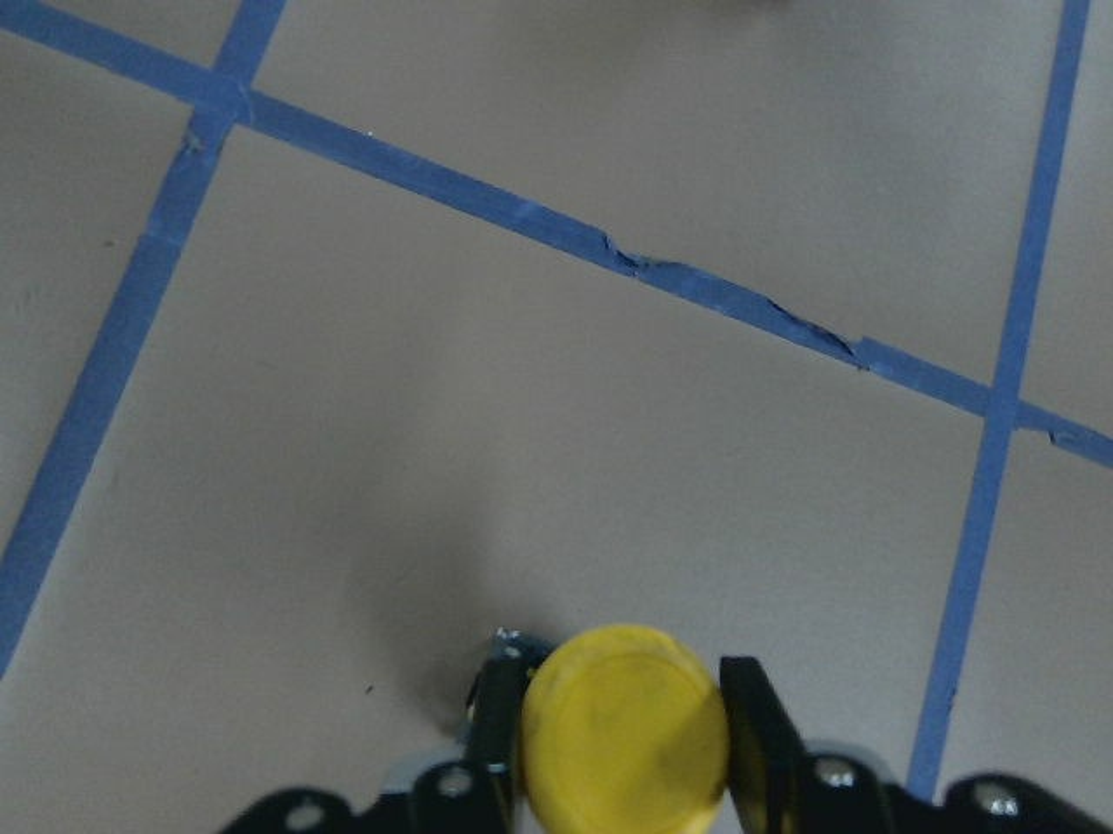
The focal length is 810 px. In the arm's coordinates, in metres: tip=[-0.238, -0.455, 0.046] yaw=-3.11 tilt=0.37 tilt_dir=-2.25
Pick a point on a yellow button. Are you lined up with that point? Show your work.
Yellow button: at (623, 716)
Spot straight below the gripper: (619, 707)
Gap right in the picture ≈ -0.005 m
Gap up in the picture ≈ 0.002 m
Picture right, in the arm's axes = (cos(yaw), sin(yaw)) = (cos(-3.11), sin(-3.11)) = (-1.000, -0.032)
Picture up, in the arm's axes = (-sin(yaw), cos(yaw)) = (0.032, -1.000)
Move = gap right · picture right + gap up · picture up = -0.005 · (-1.000, -0.032) + 0.002 · (0.032, -1.000) = (0.005, -0.002) m
Target = tip + move = (-0.238, -0.455) + (0.005, -0.002) = (-0.233, -0.457) m
Distance to move = √(0.005² + (-0.002)²) = 0.005 m
Lined up (within 0.02 m)? 0.005 < 0.02, so yes
